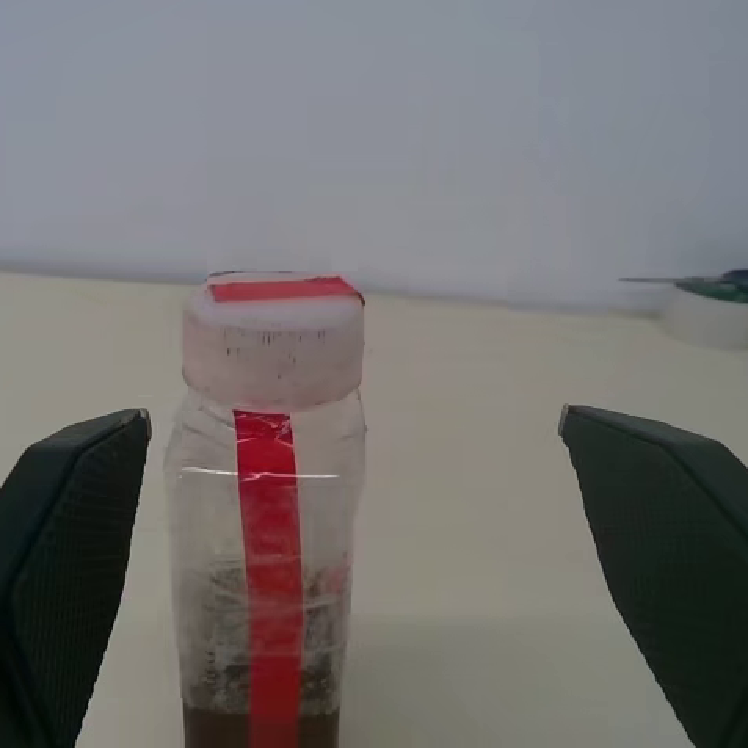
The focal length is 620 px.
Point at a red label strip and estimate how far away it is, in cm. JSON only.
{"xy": [267, 464], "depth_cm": 10.9}
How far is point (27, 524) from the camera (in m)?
0.063
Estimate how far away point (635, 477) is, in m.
0.081
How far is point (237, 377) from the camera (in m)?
0.107
